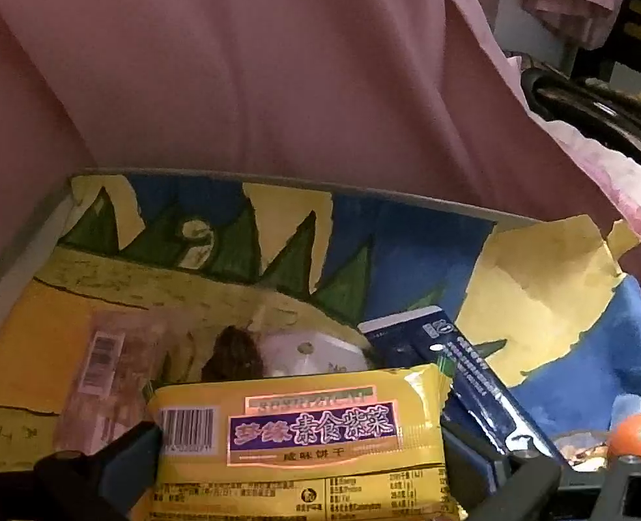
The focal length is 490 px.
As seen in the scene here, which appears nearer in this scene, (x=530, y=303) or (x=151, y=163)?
(x=530, y=303)

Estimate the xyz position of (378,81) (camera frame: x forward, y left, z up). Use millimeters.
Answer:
(290, -37, 114)

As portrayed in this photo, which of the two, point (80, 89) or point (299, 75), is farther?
point (299, 75)

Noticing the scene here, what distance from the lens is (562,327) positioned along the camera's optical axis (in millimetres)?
255

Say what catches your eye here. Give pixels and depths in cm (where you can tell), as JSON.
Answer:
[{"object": "yellow biscuit packet", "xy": [304, 444], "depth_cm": 13.0}, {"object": "clear wrapped snack", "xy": [112, 376]}]

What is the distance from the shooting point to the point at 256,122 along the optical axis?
309 millimetres

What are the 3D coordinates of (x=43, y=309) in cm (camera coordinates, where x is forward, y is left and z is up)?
(24.1, 15.7, -2.5)

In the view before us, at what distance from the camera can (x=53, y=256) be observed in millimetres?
271

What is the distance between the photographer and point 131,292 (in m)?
0.256

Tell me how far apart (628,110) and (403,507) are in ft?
1.598

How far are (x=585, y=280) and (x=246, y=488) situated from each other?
23.3 centimetres

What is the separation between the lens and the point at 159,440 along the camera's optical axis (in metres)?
0.127

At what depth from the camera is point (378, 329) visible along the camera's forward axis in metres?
0.235

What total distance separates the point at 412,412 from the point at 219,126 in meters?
0.231

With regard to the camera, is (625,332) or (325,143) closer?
(625,332)

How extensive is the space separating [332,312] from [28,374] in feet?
0.538

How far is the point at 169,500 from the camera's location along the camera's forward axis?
0.119m

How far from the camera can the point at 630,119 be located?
0.403m
